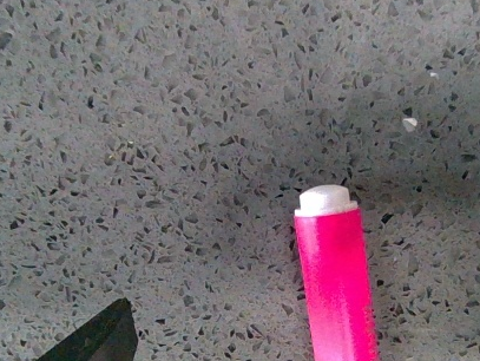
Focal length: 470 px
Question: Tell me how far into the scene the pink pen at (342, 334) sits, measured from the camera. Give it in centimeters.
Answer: around 10.4 centimeters

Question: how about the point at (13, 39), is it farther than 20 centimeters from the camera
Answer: no

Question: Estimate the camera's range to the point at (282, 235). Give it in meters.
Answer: around 0.117 meters

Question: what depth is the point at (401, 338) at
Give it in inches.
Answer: around 4.4 inches

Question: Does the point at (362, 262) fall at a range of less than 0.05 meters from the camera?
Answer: no

